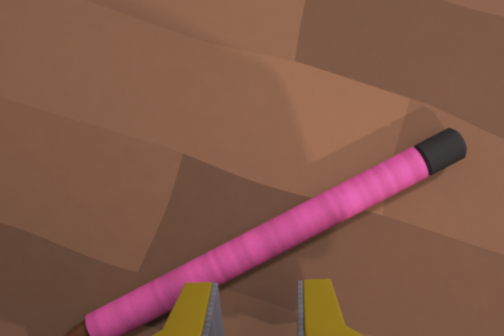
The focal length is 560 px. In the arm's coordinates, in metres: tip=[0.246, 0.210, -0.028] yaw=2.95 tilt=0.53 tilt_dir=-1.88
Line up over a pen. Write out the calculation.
Pen: pixel (264, 242)
Where the gripper would land: (261, 312)
Error right in the image ≈ 0.002 m
Error up in the image ≈ 0.018 m
Image right, in the arm's axes = (cos(yaw), sin(yaw)) = (cos(2.95), sin(2.95)) = (-0.982, 0.190)
Image up, in the arm's axes = (-sin(yaw), cos(yaw)) = (-0.190, -0.982)
Move = error right · image right + error up · image up = 0.002 · (-0.982, 0.190) + 0.018 · (-0.190, -0.982) = (-0.005, -0.017) m
New position = tip + move = (0.246, 0.210) + (-0.005, -0.017) = (0.241, 0.193) m
Length of the move = √((-0.005)² + (-0.017)²) = 0.018 m
Lined up to begin with (within 0.02 m)? 0.018 < 0.02, so yes
